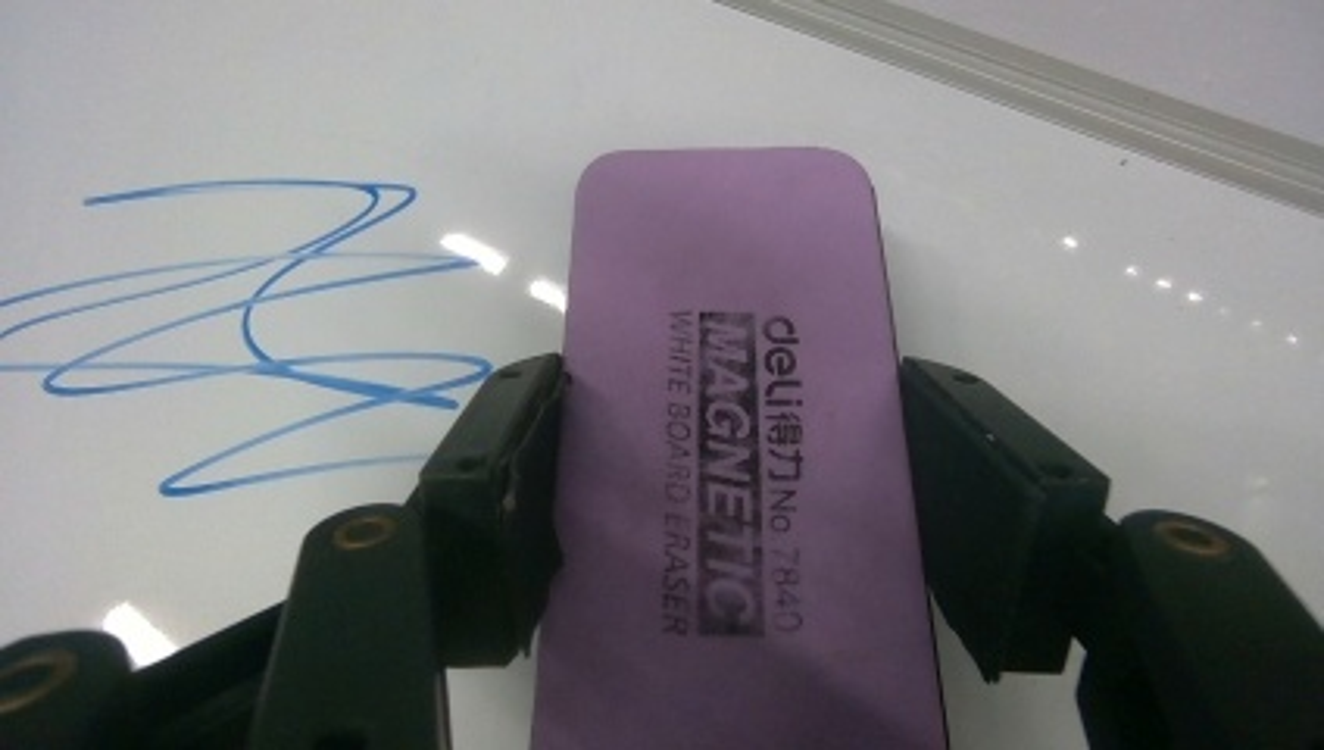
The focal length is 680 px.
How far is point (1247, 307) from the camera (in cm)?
13.4
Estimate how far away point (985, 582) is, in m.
0.072
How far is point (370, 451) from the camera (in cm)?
12.8
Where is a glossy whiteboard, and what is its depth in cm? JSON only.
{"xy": [254, 148], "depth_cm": 15.8}
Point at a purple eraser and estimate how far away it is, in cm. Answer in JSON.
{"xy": [738, 629], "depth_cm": 7.9}
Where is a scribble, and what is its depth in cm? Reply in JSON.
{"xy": [107, 376], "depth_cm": 13.6}
